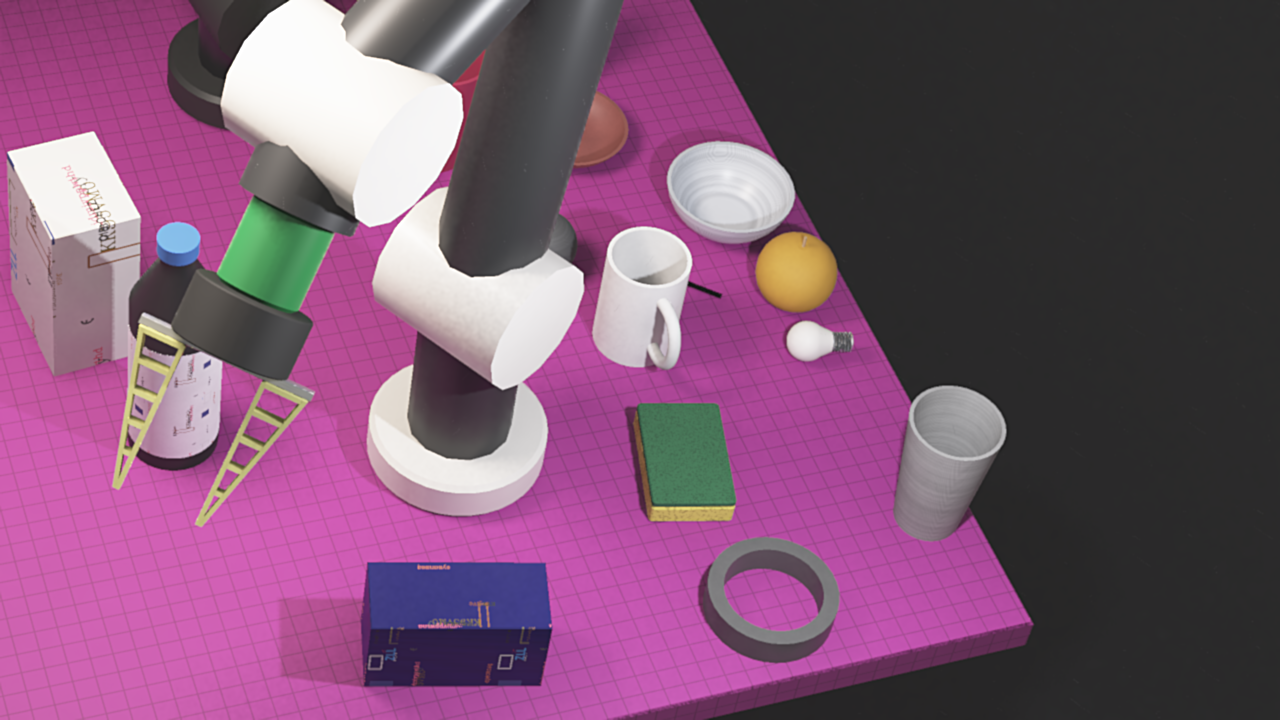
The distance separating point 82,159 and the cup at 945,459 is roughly 2 feet.
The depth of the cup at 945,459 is 7 feet.
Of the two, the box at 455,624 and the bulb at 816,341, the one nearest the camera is the box.
